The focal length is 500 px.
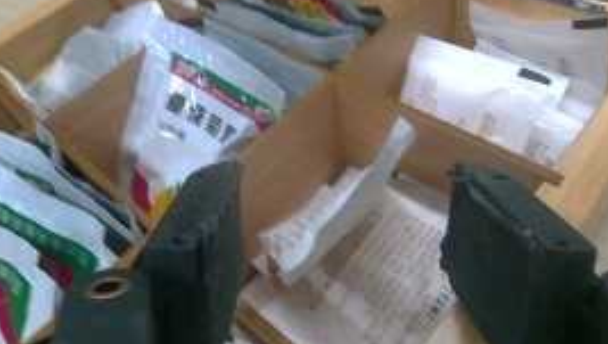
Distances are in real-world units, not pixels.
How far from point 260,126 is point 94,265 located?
0.060 metres

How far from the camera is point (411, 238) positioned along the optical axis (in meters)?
0.145

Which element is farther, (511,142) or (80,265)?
(511,142)

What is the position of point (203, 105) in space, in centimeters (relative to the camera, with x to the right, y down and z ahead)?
(-3.5, -2.3, 17.1)

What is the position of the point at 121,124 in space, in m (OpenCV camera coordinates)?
(-0.068, -0.018, 0.185)

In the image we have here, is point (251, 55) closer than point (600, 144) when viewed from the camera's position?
No

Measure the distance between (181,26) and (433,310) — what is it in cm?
12.5

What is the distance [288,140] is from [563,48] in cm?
9.9

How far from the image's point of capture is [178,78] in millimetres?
175

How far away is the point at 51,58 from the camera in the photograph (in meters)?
0.220

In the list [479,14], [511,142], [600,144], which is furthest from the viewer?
[479,14]

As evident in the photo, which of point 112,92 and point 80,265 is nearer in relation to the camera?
point 80,265

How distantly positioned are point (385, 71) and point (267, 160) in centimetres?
5.6

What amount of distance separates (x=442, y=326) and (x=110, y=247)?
86 mm

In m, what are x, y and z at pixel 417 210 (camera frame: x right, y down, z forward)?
(0.034, 0.012, 0.151)

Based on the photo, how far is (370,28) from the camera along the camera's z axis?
0.578 ft

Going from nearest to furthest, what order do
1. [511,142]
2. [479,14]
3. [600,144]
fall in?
1. [600,144]
2. [511,142]
3. [479,14]

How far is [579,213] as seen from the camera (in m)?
0.111

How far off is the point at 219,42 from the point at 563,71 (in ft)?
0.402

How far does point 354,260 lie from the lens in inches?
5.76

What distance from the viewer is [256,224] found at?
0.156 meters

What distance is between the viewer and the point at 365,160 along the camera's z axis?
172 millimetres

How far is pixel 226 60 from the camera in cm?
16.4
